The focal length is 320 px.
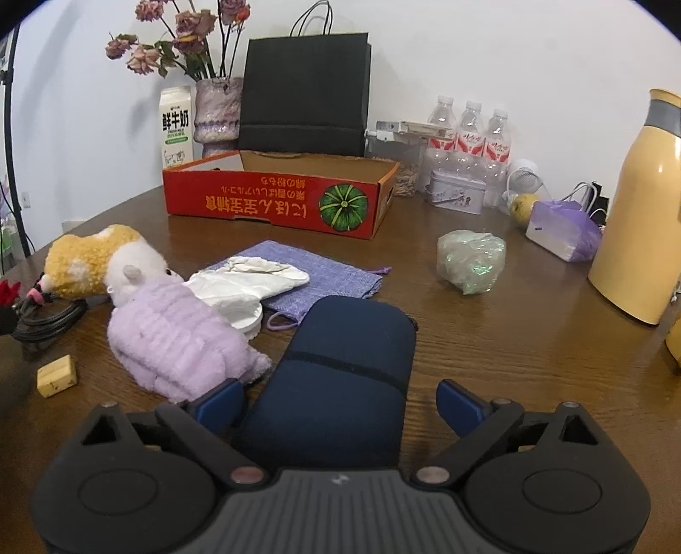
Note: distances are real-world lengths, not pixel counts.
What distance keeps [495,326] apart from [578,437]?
185 millimetres

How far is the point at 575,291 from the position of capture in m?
0.32

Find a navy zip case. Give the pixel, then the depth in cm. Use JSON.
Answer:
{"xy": [353, 353], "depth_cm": 16.3}

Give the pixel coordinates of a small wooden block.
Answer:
(58,374)

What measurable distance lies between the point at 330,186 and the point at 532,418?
320mm

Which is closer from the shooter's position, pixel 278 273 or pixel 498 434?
pixel 498 434

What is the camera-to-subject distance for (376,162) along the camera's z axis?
51.3 centimetres

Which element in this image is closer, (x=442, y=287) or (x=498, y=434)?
(x=498, y=434)

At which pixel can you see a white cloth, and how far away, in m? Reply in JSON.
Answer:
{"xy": [251, 276], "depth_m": 0.232}

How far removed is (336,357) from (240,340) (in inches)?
1.96

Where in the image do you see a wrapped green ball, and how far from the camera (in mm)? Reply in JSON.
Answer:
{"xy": [470, 260], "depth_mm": 253}

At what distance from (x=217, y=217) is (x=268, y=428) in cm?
36.0

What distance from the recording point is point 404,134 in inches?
18.76

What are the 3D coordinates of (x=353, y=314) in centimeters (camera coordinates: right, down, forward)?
(0.7, 0.5, 19.0)

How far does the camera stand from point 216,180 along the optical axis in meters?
0.37

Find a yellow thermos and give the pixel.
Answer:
(648, 221)

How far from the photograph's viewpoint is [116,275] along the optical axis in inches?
7.54

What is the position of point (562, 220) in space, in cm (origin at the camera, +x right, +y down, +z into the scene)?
(33.8, -13.3, 38.7)

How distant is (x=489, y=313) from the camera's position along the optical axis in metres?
0.26

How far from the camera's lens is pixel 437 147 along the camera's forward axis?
0.55 metres

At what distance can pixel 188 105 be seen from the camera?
50.2cm

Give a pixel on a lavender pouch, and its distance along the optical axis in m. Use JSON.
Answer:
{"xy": [323, 276], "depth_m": 0.272}
